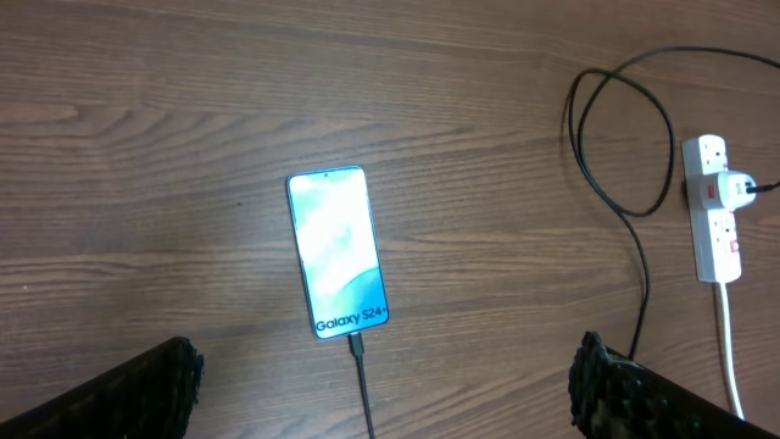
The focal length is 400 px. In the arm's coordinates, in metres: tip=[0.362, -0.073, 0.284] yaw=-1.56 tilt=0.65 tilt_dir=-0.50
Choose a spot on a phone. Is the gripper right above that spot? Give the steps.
Phone: at (329, 193)
Spot straight below the gripper: (279, 284)
Error right in the image ~ 0.043 m
Error up in the image ~ 0.087 m
Image right, in the arm's axes = (cos(yaw), sin(yaw)) = (cos(-1.56), sin(-1.56)) = (0.011, -1.000)
Image up, in the arm's axes = (-sin(yaw), cos(yaw)) = (1.000, 0.011)
Move = error right * image right + error up * image up = 0.043 * (0.011, -1.000) + 0.087 * (1.000, 0.011) = (0.087, -0.042) m
New position = tip + move = (0.362, -0.073) + (0.087, -0.042) = (0.449, -0.115) m
Length of the move = sqrt(0.087**2 + (-0.042)**2) = 0.097 m
Lined up (within 0.02 m)? 0.097 >= 0.02, so no
